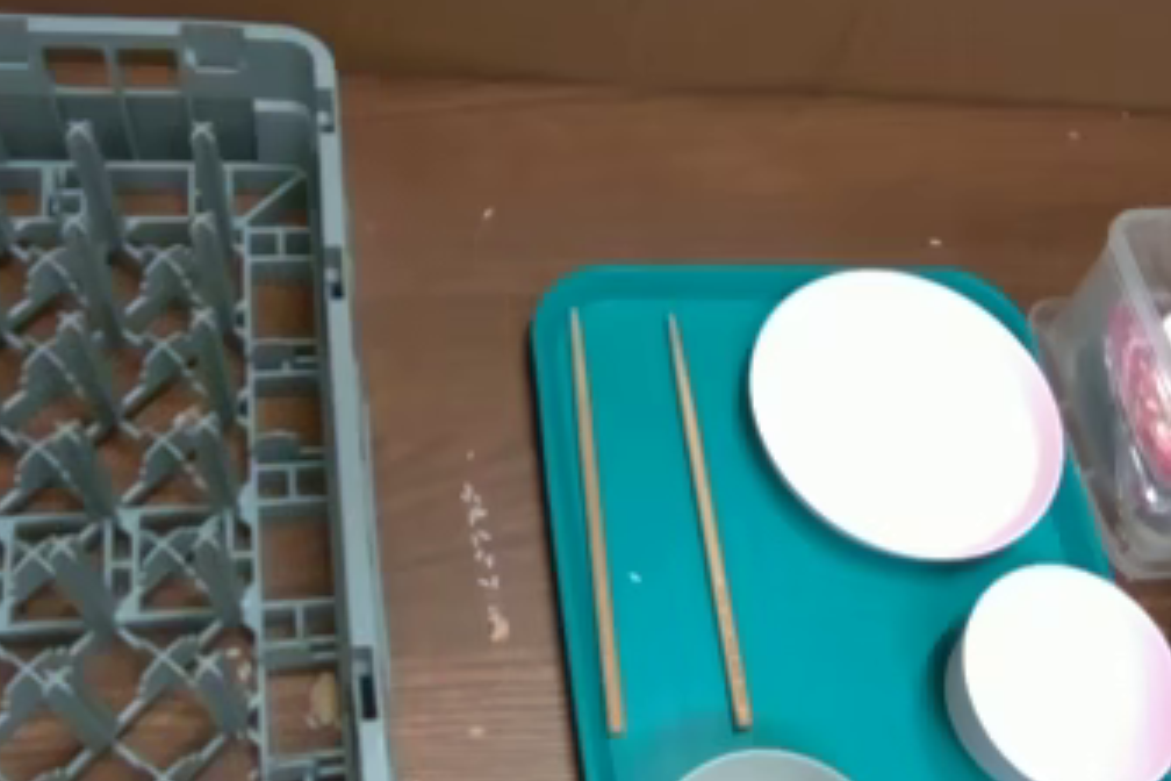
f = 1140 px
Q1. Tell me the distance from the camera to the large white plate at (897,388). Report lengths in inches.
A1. 25.7

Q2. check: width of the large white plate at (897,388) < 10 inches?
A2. Yes.

